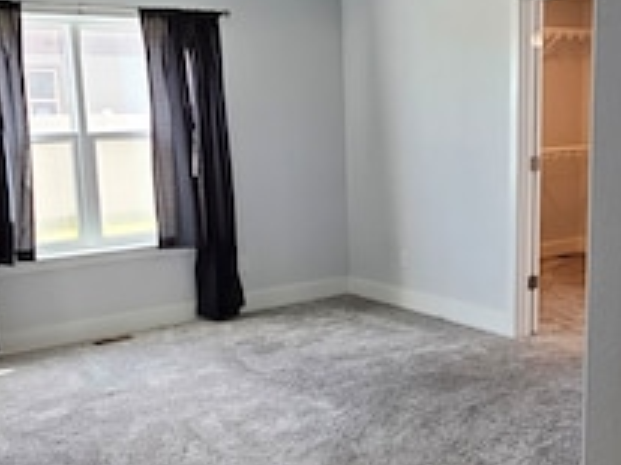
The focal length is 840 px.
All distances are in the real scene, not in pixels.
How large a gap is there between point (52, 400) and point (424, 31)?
304 cm

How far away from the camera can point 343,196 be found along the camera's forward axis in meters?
6.01

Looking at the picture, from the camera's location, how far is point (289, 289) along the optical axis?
5850 millimetres

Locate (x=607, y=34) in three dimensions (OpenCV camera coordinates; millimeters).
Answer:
(673, -447, 1920)

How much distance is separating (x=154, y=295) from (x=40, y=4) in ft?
6.04

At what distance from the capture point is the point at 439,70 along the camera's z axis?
16.8 feet

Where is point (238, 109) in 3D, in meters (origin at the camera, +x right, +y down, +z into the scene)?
(-0.47, -0.79, 5.50)

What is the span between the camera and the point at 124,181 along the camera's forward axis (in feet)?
17.4

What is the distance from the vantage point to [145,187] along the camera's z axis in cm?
538

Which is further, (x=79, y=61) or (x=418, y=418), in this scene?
(x=79, y=61)

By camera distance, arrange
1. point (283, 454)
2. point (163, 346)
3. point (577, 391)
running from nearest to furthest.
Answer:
1. point (283, 454)
2. point (577, 391)
3. point (163, 346)

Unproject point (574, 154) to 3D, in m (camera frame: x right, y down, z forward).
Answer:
(2.16, -0.63, 6.91)

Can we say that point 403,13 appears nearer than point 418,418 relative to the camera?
No

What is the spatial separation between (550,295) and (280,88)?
7.65ft

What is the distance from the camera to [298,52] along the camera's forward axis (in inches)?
224

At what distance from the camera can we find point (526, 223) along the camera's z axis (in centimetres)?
476

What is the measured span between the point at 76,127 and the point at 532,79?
265cm

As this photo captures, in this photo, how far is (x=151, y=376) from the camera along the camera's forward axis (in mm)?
4300

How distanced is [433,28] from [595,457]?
11.6 ft

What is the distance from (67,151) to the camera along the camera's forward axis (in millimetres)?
5046

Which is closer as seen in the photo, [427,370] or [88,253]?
[427,370]

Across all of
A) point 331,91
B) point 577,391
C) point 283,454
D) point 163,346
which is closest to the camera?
point 283,454

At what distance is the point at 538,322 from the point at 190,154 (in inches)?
93.3
